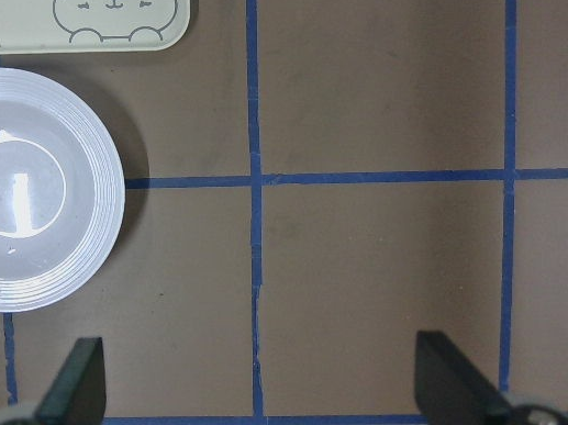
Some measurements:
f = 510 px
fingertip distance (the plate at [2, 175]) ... 0.39 m
